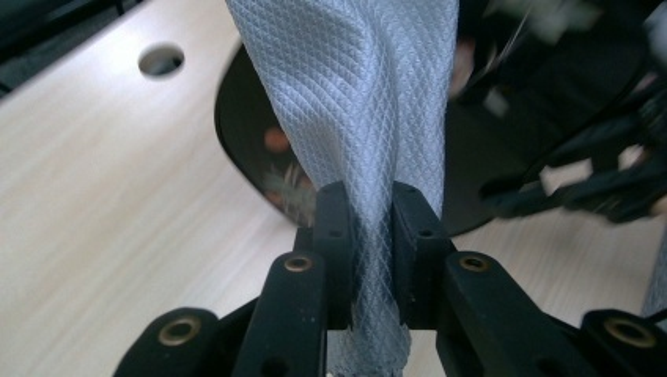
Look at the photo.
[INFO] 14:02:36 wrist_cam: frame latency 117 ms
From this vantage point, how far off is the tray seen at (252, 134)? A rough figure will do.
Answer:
192 millimetres
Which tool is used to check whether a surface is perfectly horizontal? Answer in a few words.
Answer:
A spirit level
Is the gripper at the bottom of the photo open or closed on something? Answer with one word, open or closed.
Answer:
Closed
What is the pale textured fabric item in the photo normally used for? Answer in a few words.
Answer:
Wiping or drying things
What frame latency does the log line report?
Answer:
The log line reports a frame latency of 117 ms.
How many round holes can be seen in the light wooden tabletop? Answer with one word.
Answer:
One
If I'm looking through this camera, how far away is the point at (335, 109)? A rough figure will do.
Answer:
98 millimetres
